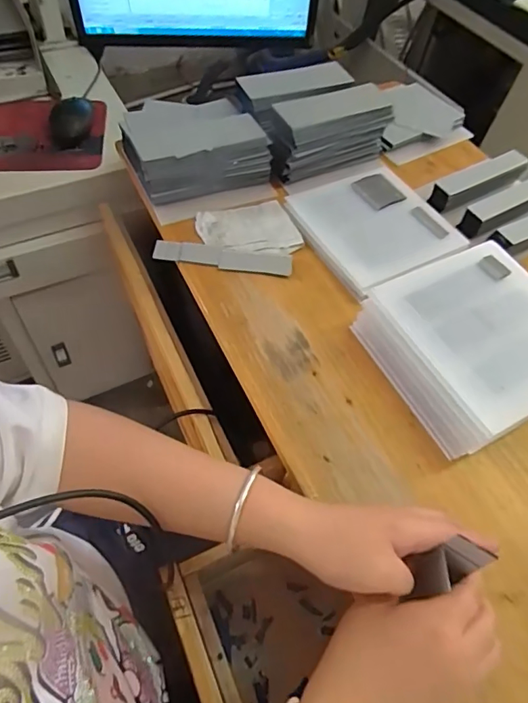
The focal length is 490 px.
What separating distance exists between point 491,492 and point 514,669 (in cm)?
12.3

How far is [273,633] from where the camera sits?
20.49 inches

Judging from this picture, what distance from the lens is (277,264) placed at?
1.804ft

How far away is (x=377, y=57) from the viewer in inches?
59.12

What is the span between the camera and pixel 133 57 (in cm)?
191.7

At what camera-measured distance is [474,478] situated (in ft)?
1.471

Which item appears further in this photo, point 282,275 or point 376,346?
point 282,275

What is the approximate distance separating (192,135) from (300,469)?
0.399 meters

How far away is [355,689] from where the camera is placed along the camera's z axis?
12.78 inches

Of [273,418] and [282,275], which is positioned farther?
[282,275]

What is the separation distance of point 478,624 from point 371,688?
79 millimetres

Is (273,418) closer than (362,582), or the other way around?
(362,582)

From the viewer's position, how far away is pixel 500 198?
0.617 meters

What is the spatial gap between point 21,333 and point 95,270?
181mm

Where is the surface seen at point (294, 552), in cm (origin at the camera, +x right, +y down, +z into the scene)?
(2.0, 13.1, 34.3)

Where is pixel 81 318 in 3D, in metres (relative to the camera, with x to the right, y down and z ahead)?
(-0.346, -0.065, 0.913)

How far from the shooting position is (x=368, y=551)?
335mm

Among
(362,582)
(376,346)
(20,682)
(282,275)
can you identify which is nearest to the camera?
(20,682)

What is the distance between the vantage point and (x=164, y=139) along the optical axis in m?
0.549

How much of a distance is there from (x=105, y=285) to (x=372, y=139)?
51.4cm

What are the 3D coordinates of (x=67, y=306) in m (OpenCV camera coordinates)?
(-0.362, -0.085, 0.884)

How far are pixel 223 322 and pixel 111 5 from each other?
2.359 feet

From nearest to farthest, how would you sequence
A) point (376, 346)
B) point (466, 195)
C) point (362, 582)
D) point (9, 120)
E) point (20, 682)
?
point (20, 682) < point (362, 582) < point (376, 346) < point (466, 195) < point (9, 120)
